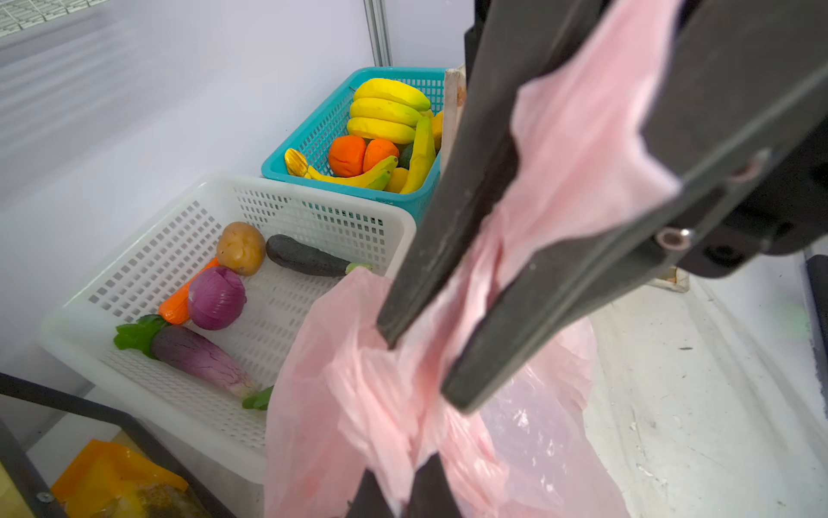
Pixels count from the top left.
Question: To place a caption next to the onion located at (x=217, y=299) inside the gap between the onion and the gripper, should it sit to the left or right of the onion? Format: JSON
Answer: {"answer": "right"}

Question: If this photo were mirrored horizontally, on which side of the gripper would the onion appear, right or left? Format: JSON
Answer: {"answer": "right"}

